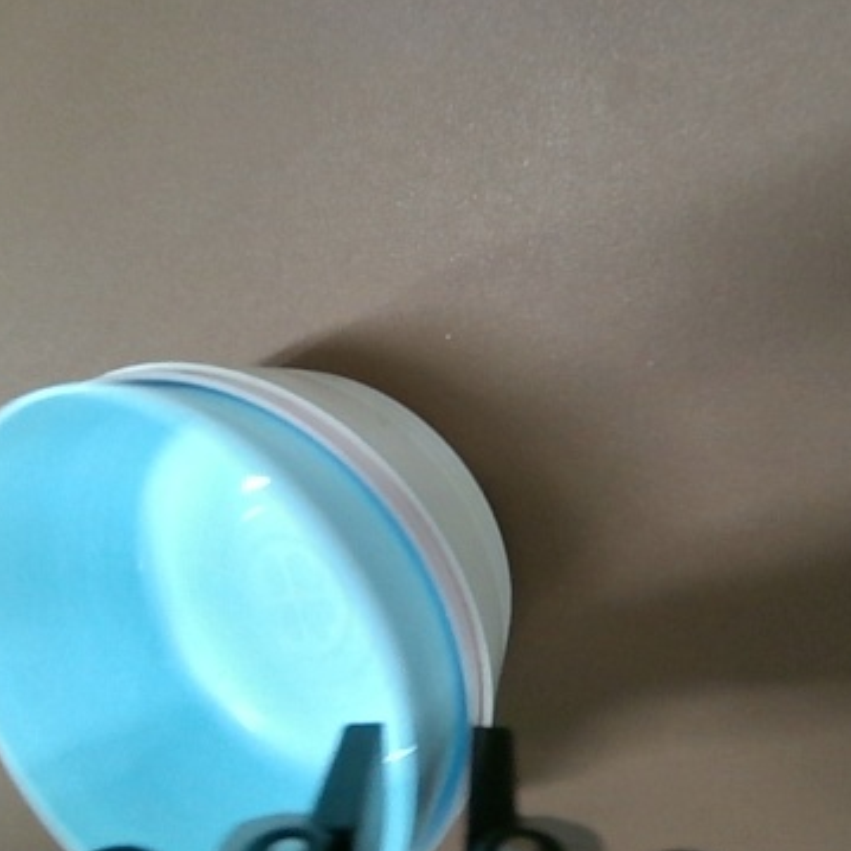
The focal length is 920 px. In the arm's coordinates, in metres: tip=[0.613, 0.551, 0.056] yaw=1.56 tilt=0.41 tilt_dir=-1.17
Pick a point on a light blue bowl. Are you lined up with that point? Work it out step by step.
Light blue bowl: pixel (195, 577)
Going straight down, the gripper lands at: (429, 783)
Gap right in the image ≈ -0.080 m
Gap up in the image ≈ 0.012 m
Image right, in the arm's axes = (cos(yaw), sin(yaw)) = (cos(1.56), sin(1.56)) = (0.011, 1.000)
Image up, in the arm's axes = (-sin(yaw), cos(yaw)) = (-1.000, 0.011)
Move = gap right * image right + gap up * image up = -0.080 * (0.011, 1.000) + 0.012 * (-1.000, 0.011) = (-0.013, -0.080) m
New position = tip + move = (0.613, 0.551) + (-0.013, -0.080) = (0.600, 0.471) m
Length of the move = sqrt((-0.013)^2 + (-0.080)^2) = 0.081 m
Lined up (within 0.02 m)? 0.081 >= 0.02, so no
